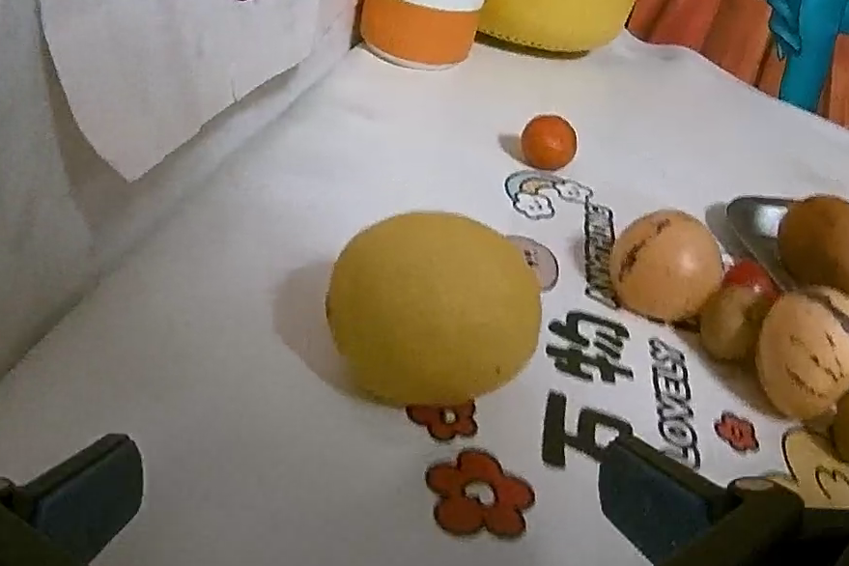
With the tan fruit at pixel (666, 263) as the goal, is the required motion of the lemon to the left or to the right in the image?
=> right
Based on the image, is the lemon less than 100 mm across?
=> yep
